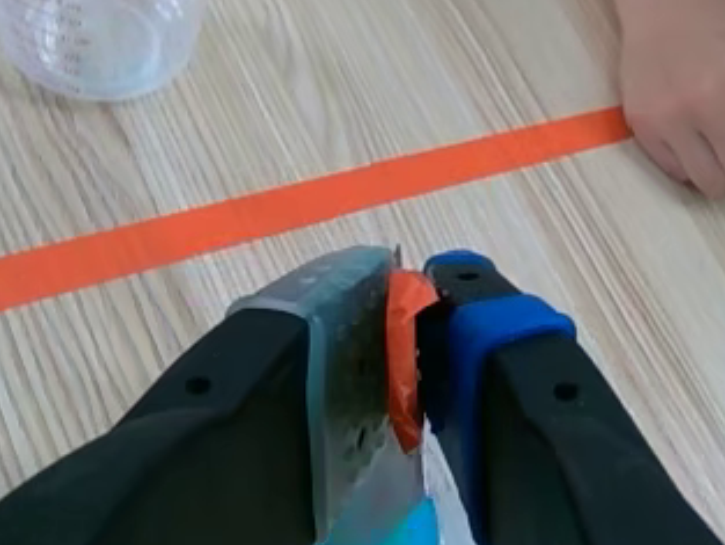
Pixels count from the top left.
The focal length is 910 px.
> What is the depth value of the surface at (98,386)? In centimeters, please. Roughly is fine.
33
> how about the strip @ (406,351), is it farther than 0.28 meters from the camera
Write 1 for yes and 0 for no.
0
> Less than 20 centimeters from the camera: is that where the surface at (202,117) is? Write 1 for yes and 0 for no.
0
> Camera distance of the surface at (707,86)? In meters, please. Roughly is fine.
0.41
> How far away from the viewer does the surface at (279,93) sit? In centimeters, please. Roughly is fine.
40
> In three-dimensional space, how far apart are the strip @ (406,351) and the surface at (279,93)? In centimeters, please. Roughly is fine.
30
